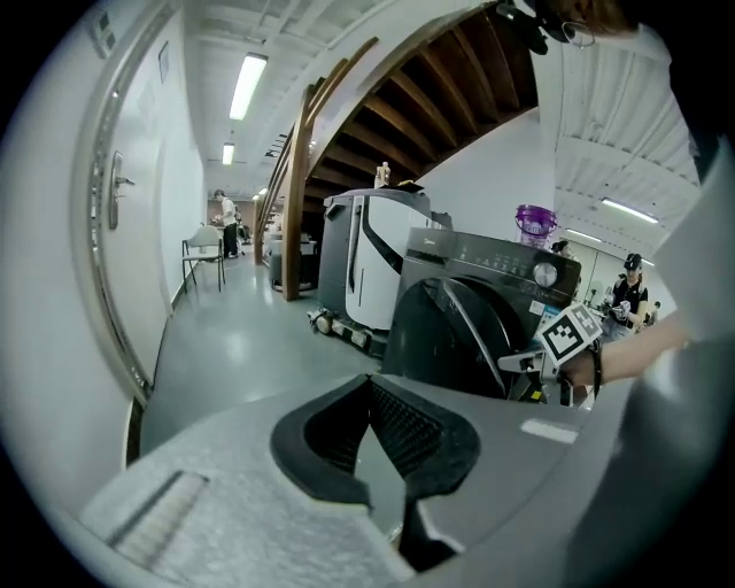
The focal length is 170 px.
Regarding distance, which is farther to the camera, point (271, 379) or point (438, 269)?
point (271, 379)

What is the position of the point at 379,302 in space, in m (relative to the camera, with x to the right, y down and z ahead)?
(0.072, 0.058, 1.015)

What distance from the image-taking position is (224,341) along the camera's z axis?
103.3 cm

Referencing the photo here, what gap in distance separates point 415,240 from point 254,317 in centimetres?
149.0

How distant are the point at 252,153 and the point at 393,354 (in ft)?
15.240

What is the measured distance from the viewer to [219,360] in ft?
2.849

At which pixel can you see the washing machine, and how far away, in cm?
(482, 300), 44.7 cm

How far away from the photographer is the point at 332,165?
154.5 cm

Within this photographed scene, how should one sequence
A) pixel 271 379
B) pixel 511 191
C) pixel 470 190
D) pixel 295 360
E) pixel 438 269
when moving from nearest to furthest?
pixel 438 269 < pixel 271 379 < pixel 295 360 < pixel 511 191 < pixel 470 190

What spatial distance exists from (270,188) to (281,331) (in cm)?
218.8

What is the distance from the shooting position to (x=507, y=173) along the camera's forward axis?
1257 millimetres

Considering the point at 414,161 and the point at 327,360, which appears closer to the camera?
the point at 327,360

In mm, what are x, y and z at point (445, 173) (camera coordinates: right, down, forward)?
(895, -1373, 1676)

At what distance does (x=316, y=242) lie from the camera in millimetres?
2139

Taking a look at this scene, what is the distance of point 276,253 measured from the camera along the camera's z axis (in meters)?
1.888

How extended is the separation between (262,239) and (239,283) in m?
1.255

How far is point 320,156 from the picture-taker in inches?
50.35

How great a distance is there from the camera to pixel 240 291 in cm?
189.1
